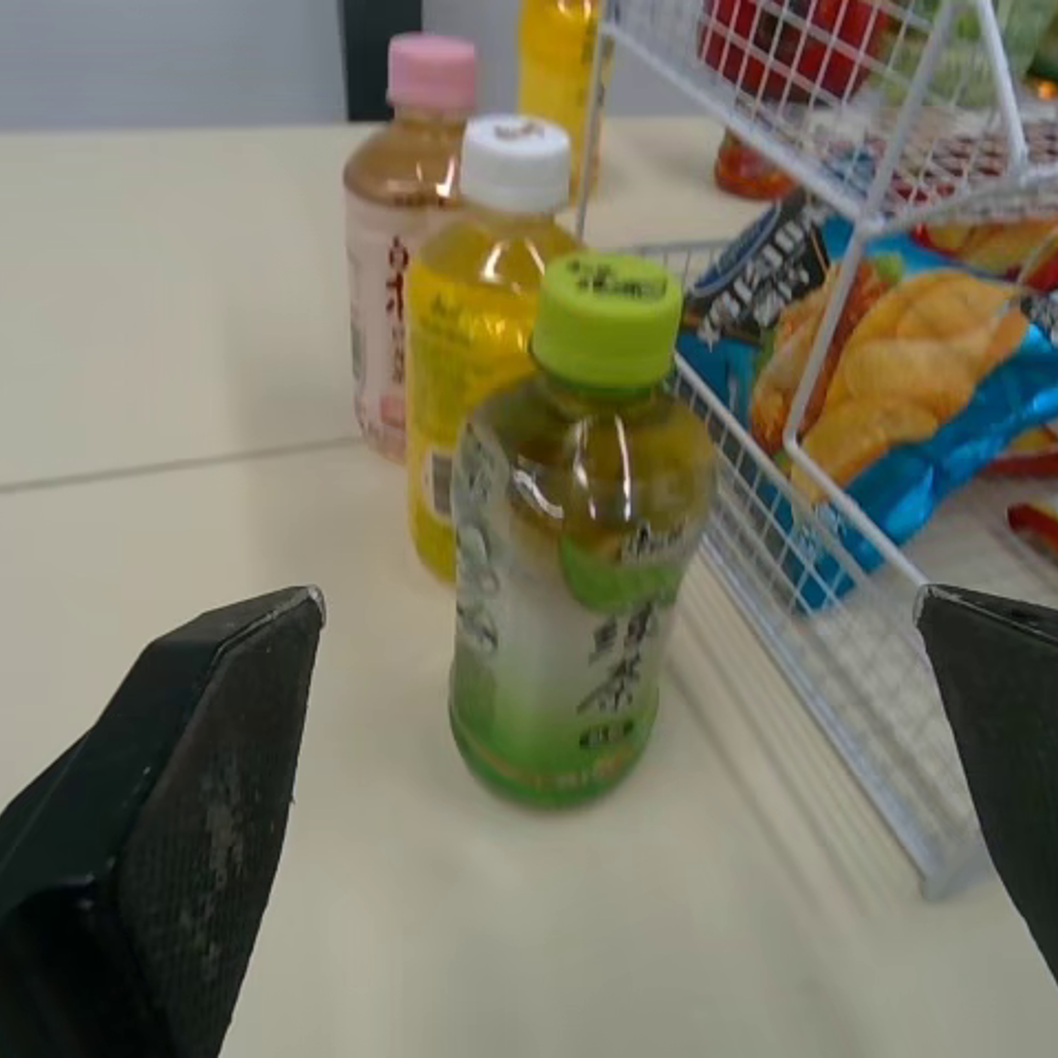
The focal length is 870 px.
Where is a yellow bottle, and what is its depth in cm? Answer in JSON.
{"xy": [472, 281], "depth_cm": 23.4}
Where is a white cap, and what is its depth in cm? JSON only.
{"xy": [512, 153], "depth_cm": 22.1}
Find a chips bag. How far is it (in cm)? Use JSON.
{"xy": [948, 358], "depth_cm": 27.6}
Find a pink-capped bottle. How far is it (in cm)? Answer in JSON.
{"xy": [400, 177], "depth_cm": 28.6}
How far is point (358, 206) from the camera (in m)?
0.290
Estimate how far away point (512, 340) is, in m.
0.236
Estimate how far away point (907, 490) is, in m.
0.286
